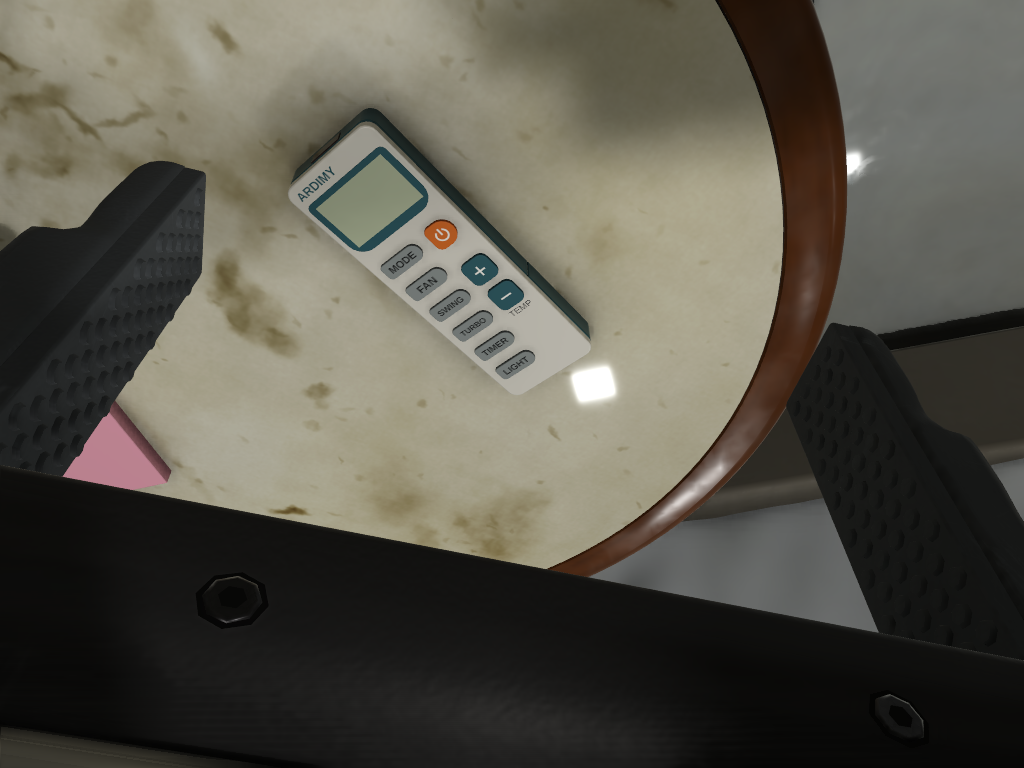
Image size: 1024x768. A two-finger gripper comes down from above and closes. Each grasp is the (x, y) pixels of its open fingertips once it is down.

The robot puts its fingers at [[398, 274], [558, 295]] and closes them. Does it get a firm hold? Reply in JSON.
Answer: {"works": false, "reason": "too_narrow"}

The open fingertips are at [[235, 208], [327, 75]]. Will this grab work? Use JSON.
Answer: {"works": false, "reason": "misses"}

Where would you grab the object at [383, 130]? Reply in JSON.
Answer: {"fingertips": [[395, 301], [511, 216]]}

